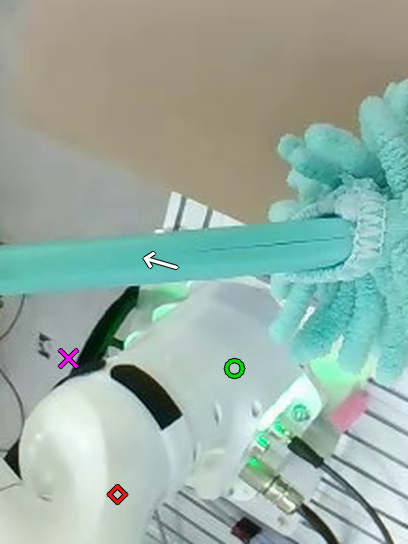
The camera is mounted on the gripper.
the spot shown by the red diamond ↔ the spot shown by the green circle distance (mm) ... 157
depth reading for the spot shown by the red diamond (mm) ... 387
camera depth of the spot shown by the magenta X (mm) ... 1786
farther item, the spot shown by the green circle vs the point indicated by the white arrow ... spot shown by the green circle
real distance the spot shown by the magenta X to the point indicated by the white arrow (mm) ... 1711
